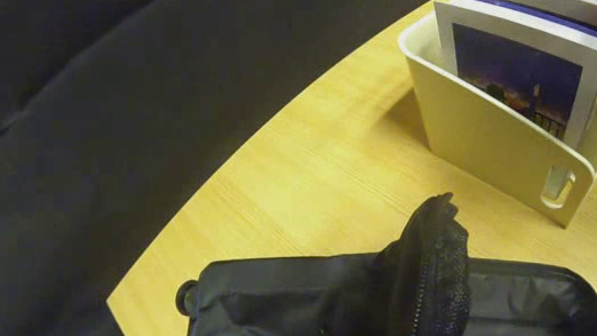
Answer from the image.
Operator: Camera distance of the bookshelf seen at 492,130, in centimeters?
Robot: 32.8 centimeters
Operator: How far away from the viewer does the black schoolbag seen at 293,335 sit, in centimeters?
Robot: 31.0 centimeters
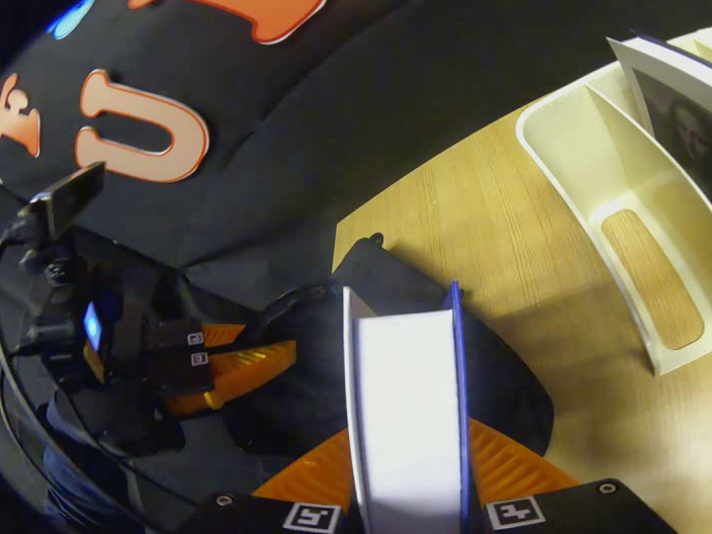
Operator: Camera distance of the cream bookshelf seen at 642,205, in centimeters?
Robot: 24.9 centimeters
Operator: How far away from the viewer does the surface at 282,82 sit, in centimeters?
Robot: 38.8 centimeters
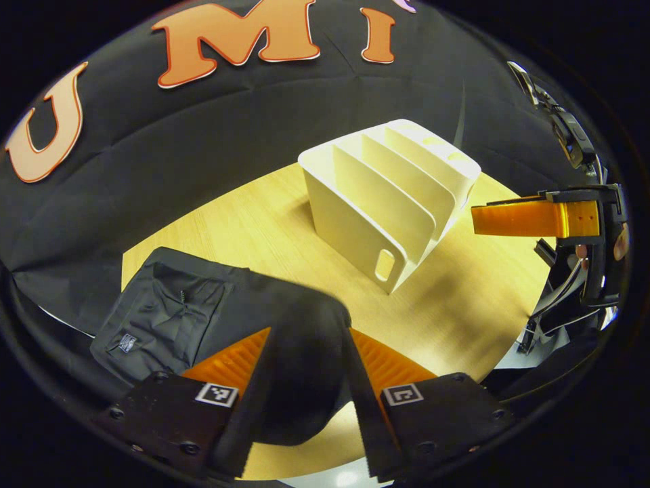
Operator: Camera distance of the wooden desk seen at 250,224, in centimeters?
Robot: 50.0 centimeters
Operator: How far away from the viewer does the schoolbag seen at 189,319 sit, in centimeters?
Robot: 27.0 centimeters
